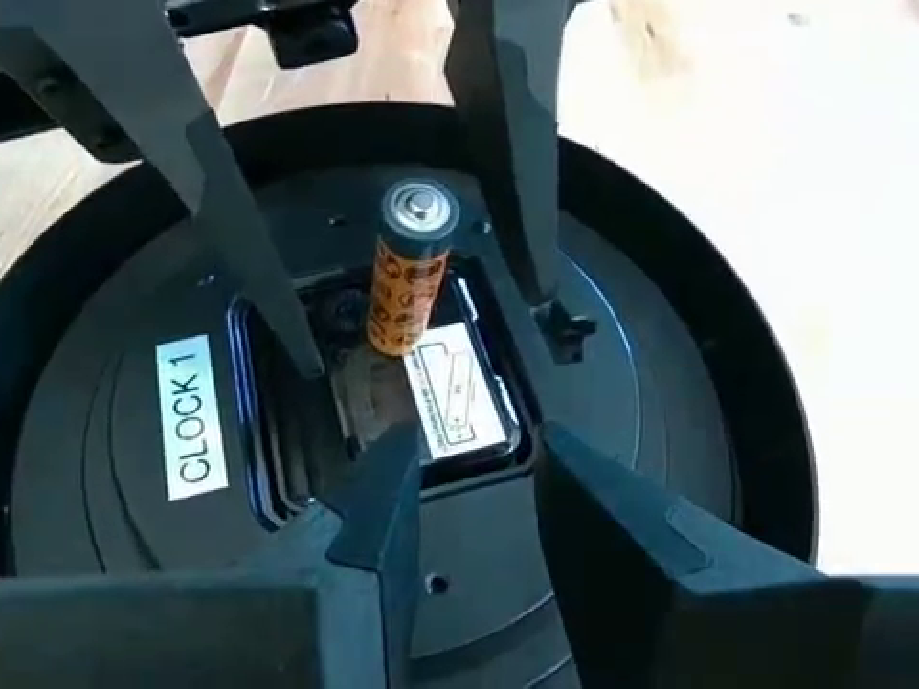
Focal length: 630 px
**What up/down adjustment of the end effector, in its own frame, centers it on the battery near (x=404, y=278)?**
Up 2.5 cm

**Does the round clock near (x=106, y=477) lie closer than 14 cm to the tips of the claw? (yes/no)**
Yes

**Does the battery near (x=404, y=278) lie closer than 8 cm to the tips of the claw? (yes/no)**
Yes

